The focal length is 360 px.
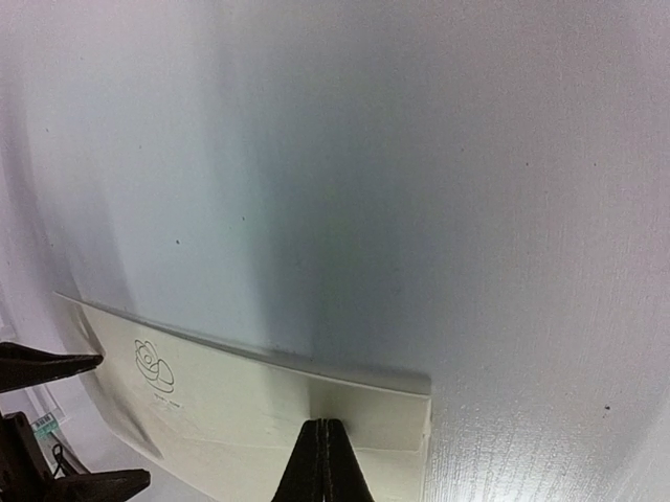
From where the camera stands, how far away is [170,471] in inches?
6.96

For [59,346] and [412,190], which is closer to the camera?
[412,190]

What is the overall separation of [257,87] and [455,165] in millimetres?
46

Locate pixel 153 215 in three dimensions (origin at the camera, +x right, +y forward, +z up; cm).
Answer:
(-5.4, 10.3, 1.1)

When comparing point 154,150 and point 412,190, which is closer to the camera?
point 412,190

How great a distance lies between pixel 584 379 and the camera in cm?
5.9

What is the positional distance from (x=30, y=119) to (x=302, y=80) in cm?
17.3

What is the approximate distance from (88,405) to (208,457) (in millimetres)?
157

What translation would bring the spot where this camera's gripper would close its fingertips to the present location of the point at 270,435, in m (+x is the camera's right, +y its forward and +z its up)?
(-0.018, 0.016, -0.010)

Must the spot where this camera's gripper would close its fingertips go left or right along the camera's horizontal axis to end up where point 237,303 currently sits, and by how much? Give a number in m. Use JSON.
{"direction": "left", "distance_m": 0.024}

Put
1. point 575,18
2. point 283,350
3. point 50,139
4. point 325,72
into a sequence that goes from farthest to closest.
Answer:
point 50,139, point 283,350, point 325,72, point 575,18

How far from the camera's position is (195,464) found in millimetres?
152

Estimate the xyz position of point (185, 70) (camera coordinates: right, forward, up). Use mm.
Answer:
(-37, 81, 48)

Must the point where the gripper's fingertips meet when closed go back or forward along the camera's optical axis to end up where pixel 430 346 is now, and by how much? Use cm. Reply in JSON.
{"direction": "back", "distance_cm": 2.0}

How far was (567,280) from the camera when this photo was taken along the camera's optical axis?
0.06 meters

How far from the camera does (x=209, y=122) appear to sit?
83 millimetres

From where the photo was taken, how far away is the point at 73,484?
5.91 inches

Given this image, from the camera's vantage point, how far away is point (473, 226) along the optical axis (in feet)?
0.20

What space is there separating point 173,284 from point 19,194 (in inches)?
6.72

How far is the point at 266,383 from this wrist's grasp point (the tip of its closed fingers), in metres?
0.02

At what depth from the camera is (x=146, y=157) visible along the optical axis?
98 millimetres

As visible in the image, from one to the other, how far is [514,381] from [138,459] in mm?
251

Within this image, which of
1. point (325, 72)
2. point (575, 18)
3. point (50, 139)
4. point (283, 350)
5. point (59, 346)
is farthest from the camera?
point (59, 346)

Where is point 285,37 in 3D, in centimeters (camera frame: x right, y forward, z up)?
(-0.9, 6.7, 4.6)

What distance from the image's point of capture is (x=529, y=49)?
48mm

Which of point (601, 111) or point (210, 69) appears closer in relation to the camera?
point (601, 111)

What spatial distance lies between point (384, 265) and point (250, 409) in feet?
0.23
